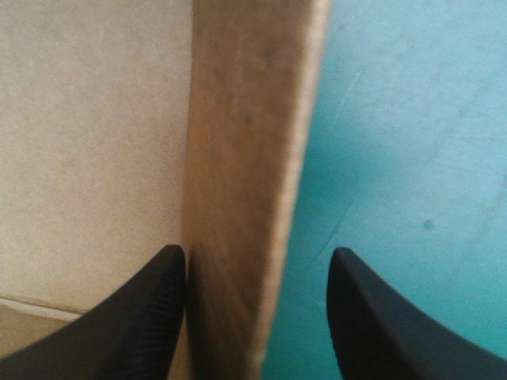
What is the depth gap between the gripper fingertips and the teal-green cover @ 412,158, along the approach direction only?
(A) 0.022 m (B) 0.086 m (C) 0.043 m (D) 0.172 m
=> (C)
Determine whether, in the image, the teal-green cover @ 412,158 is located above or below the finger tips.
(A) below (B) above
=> (B)
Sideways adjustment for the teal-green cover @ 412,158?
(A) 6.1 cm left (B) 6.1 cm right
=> (B)
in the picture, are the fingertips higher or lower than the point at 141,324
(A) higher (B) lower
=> (A)
